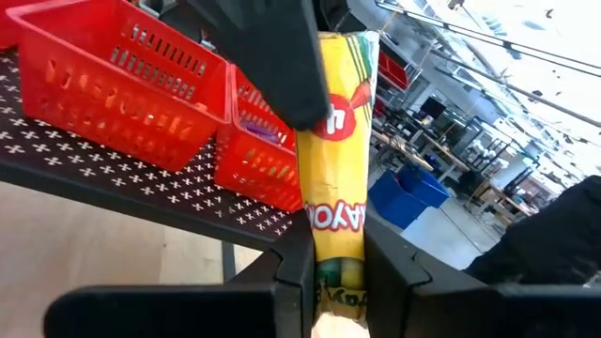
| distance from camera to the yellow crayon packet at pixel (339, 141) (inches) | 3.4 |
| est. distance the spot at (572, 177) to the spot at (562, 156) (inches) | 12.4 |
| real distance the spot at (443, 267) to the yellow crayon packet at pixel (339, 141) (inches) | 1.7 |
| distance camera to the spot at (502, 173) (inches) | 183.2 |
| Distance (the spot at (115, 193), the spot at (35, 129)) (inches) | 2.3 |
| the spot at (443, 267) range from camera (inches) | 2.5 |
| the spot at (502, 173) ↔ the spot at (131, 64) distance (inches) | 215.4 |
